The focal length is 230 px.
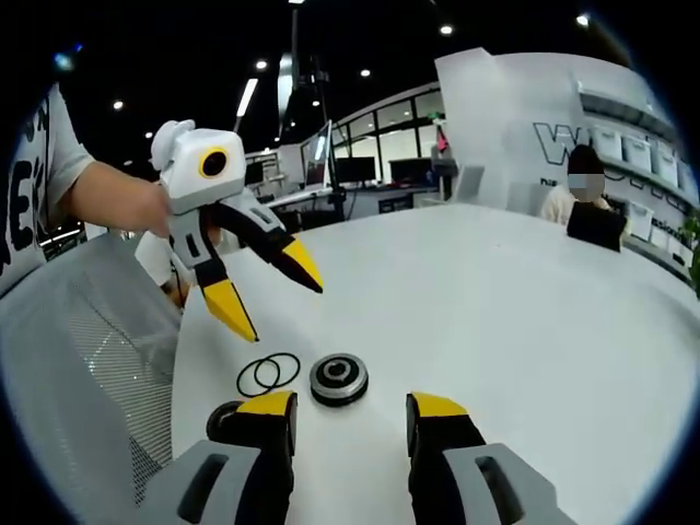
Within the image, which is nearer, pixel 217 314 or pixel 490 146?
pixel 217 314

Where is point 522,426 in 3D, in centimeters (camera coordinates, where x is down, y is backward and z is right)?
(10.3, -10.3, 11.8)

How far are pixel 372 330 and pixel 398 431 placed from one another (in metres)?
0.114

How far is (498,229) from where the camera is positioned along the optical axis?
1.820ft

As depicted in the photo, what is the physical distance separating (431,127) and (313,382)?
135.06 inches

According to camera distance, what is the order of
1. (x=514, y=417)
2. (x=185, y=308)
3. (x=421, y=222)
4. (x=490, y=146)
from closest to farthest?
(x=514, y=417) → (x=185, y=308) → (x=421, y=222) → (x=490, y=146)

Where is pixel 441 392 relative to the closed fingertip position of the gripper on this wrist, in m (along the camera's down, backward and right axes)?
(0.024, -0.024, 0.063)

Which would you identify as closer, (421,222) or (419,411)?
(419,411)

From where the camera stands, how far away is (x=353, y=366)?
160 mm

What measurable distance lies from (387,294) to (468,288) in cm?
11.2

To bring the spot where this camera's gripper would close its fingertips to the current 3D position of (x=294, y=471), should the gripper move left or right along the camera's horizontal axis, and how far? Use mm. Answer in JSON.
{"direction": "left", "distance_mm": 39}

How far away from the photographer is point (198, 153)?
0.132m

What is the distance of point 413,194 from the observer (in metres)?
2.000

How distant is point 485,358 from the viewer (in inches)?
6.78

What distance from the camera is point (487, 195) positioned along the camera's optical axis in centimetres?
186.6

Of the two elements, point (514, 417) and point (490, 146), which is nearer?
point (514, 417)

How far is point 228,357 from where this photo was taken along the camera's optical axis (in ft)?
0.662

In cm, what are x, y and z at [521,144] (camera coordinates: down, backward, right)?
(-123.7, -145.3, 156.6)

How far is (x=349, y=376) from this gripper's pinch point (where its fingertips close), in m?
0.029

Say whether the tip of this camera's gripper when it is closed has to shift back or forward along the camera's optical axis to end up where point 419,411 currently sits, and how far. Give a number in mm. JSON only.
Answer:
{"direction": "back", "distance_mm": 45}

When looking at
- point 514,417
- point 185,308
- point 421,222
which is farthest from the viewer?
point 421,222

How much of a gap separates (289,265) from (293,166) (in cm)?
472.2

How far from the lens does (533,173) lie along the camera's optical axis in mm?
1473

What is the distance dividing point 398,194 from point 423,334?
196.6cm

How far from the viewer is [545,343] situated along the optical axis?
167mm

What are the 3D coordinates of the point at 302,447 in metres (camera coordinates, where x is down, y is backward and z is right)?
(0.110, -0.118, -0.032)

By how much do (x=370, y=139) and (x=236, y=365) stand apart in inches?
164.34
